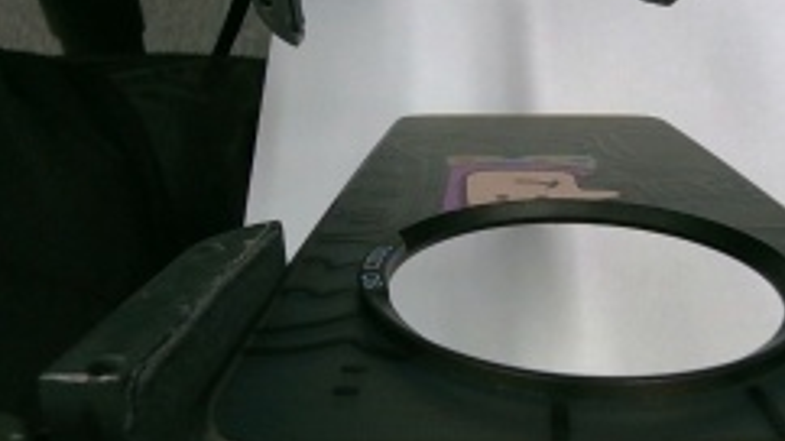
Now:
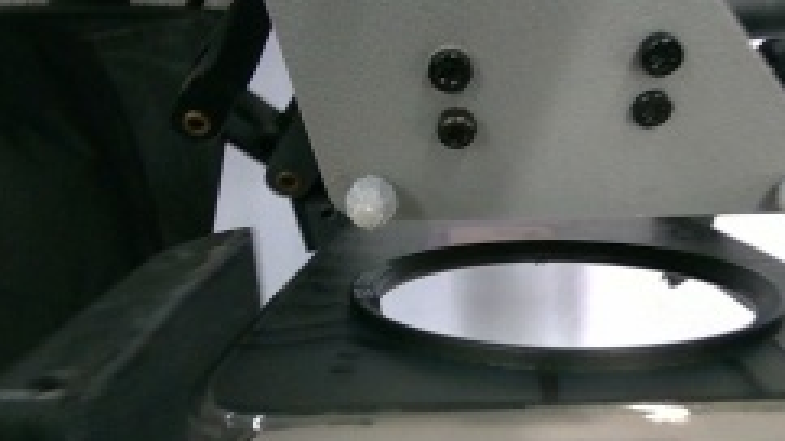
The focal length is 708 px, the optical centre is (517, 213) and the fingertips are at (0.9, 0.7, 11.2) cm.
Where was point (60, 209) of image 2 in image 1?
[89, 200]
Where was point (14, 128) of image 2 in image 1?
[51, 122]
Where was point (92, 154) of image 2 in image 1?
[120, 157]
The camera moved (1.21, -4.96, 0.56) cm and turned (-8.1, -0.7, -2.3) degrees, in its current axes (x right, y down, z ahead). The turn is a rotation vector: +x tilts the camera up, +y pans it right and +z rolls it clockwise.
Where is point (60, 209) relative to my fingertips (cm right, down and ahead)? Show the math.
In image 1: (89, 200)
Lens distortion: small
With the camera's turn undone = (89, 200) rotated by (8.1, 0.7, 2.3) degrees = (98, 82)
Shift in y = 82 - 209 = -127 px
Pixels from centre = 82 - 213 = -131 px
Depth = (focal length * move down - pixels from centre * move ahead) / shift = (708 * (-4.96) - (-131) * 0.56) / (-127) = (-3511.68 - (-73.36)) / (-127) = -3438.32 / (-127) = 27.1 cm
Right of the camera ≈ -17.7 cm
Down from the camera ≈ -0.2 cm
Offset = (right, down, depth) - fingertips = (-17.7, -0.2, 27.1) - (0.9, 0.7, 11.2) = (-18.6, -0.9, 15.9) cm
Between the fingers? no
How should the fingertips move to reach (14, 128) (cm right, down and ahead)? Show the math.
In image 1: (51, 122)
Lens distortion: small
With the camera's turn undone = (51, 122) rotated by (8.1, 0.7, 2.3) degrees = (55, 0)
Shift in y = 0 - 128 = -128 px
Pixels from centre = 0 - 213 = -213 px
Depth = (focal length * move down - pixels from centre * move ahead) / shift = (708 * (-4.96) - (-213) * 0.56) / (-128) = (-3511.68 - (-119.28)) / (-128) = -3392.4 / (-128) = 26.5 cm
Right of the camera ≈ -19.0 cm
Down from the camera ≈ -3.2 cm
Offset = (right, down, depth) - fingertips = (-19.0, -3.2, 26.5) - (0.9, 0.7, 11.2) = (-19.9, -3.9, 15.3) cm
Between the fingers? no
